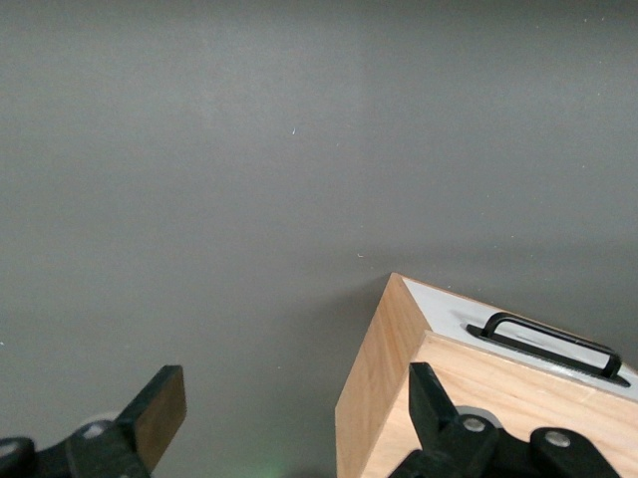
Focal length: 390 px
For this image, is the spot at (384, 348) less than 20 centimeters away from the camera? no
The spot at (384, 348) is how far from the spot at (304, 315)? Measure in cm. 15.5 centimeters
Camera distance of the spot at (304, 315)? Measure in cm. 60.7 centimeters
